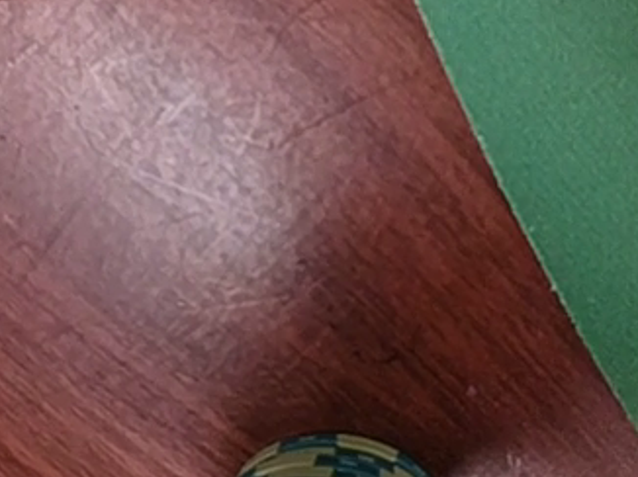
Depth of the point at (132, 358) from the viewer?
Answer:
~0.109 m.
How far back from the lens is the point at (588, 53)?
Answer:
~0.081 m.
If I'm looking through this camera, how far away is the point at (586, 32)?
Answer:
~0.081 m.
